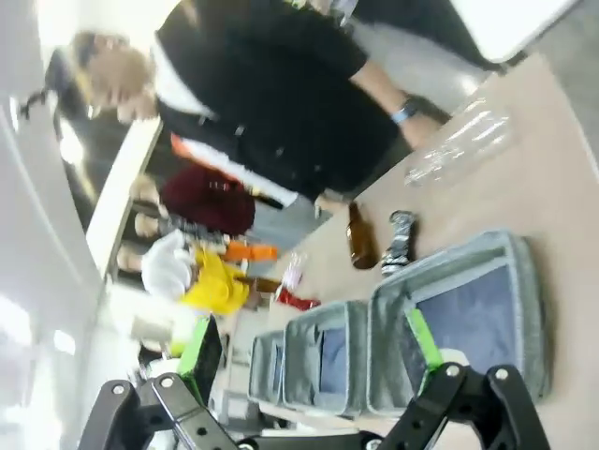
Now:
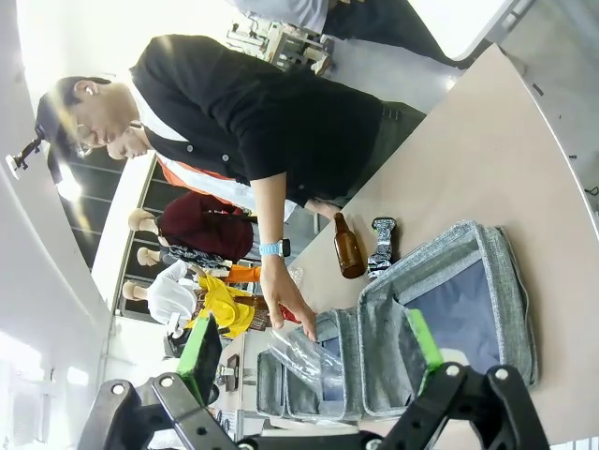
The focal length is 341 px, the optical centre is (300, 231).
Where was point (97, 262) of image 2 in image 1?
[92, 226]
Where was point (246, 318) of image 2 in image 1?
[240, 296]
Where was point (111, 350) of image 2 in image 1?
[100, 317]
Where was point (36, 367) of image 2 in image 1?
[24, 329]
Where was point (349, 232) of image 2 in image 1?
[362, 222]
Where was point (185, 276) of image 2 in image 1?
[182, 248]
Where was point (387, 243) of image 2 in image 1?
[405, 238]
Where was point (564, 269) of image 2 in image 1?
[585, 287]
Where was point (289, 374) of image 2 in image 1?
[286, 362]
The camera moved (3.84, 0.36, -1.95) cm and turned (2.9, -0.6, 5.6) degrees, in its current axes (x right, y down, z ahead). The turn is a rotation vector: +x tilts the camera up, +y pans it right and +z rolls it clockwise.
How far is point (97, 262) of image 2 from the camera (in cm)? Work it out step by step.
Same point in image 1: (92, 226)
Lens distortion: too large to triangulate
Depth ≈ 564.5 cm
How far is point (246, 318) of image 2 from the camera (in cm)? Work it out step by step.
Same point in image 1: (240, 296)
Lens distortion: small
Corrected for the turn = (240, 296) rotated by (-2.9, 0.6, -5.6) degrees = (251, 319)
Parallax in x = 251 − 246 = 5 px, too small to triangulate
Depth ≈ 257.9 cm
